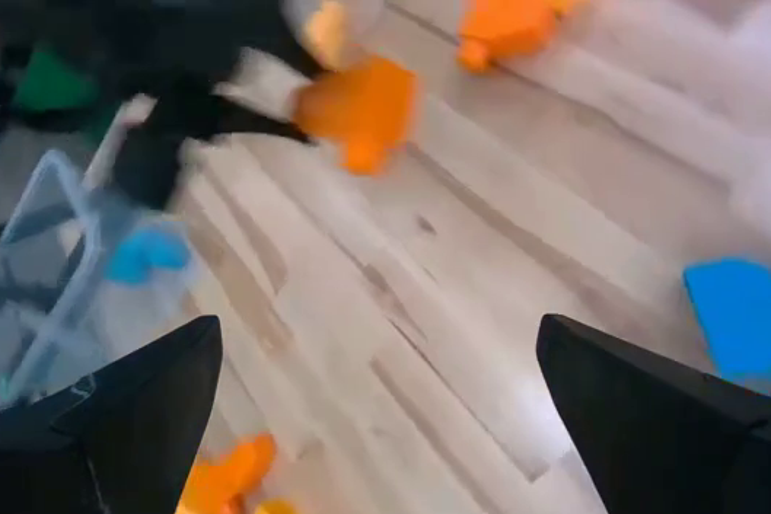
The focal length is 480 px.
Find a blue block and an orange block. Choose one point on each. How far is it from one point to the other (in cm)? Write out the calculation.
Blue block: pixel (748, 306), depth ≈ 25.9 cm
Orange block: pixel (353, 111), depth ≈ 25.2 cm
Gap across the image ≈ 24.2 cm
Depth gap = 25.9 - 25.2 = 0.7 cm
Distance = √(gap across the image² + depth gap²) = √(24.2² + 0.7²) = 24.2 cm
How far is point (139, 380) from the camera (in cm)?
7.2
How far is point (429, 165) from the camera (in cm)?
42.1
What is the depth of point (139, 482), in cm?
7.1
